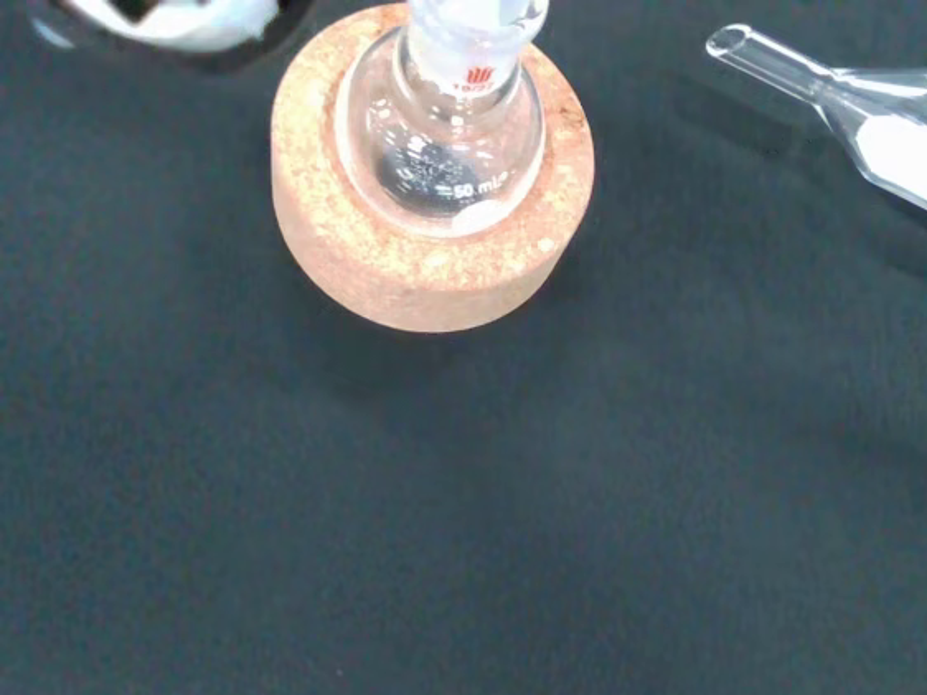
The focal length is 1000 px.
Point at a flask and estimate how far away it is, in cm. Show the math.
Pixel: (441, 132)
Opposite edges: (337, 119), (543, 119)
Size in the image = 543 - 337 = 206 px
Real size ≈ 4.8 cm
Distance from the camera = focal length × real size / size in the image = 1000 × 4.8 / 206 = 23.3 cm
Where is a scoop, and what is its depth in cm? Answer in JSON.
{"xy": [898, 139], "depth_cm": 30.2}
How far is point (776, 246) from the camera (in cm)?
29.5
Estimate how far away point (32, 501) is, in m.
0.227
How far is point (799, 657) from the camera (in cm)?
25.9
